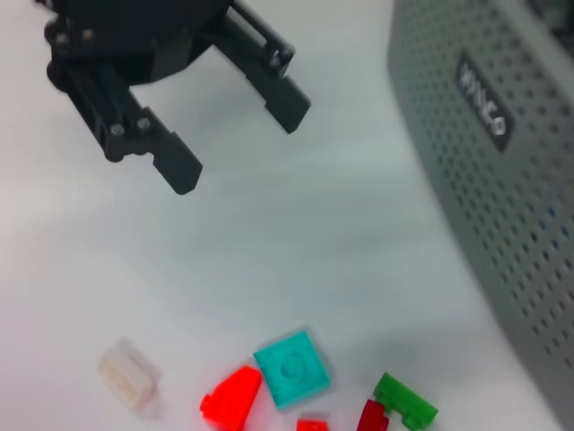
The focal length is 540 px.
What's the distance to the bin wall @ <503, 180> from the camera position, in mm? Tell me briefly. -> About 259mm from the camera.
